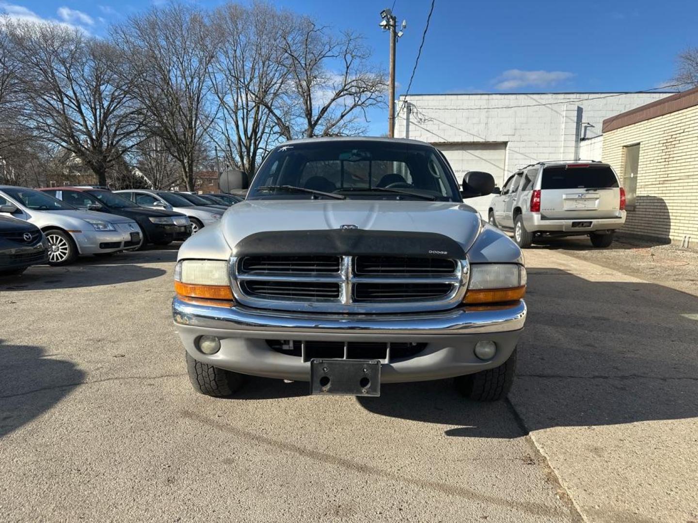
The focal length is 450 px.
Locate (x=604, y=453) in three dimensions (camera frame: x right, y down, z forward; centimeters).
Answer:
(138, 104, 243)

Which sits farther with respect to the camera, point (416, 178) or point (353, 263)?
point (416, 178)

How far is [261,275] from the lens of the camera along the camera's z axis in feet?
7.75

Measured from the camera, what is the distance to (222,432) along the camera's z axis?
262 cm

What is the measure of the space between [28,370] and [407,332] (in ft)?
10.1

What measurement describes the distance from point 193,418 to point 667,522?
2486 millimetres

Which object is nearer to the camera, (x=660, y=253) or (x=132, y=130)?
(x=660, y=253)

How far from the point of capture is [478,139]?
19.1 m

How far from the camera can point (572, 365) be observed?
3.65m

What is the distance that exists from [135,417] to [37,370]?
4.29 ft

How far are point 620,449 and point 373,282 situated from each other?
166 cm

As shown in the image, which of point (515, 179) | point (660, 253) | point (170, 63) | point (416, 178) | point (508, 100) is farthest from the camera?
point (170, 63)

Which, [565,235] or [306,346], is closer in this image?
[306,346]

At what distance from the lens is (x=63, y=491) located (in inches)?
83.0

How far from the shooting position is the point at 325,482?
221 cm

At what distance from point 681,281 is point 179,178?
162 feet

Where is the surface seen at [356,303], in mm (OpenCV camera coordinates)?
(41, 219, 2316)

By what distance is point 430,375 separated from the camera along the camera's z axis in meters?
2.37

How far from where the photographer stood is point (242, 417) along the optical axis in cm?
279

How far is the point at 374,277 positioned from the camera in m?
2.33

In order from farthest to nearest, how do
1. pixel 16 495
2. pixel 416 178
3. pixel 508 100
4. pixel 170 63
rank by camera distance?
pixel 170 63 → pixel 508 100 → pixel 416 178 → pixel 16 495

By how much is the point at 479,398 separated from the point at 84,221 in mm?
8004

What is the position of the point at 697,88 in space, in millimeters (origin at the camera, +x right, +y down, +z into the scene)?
(7475, -3719, 9625)
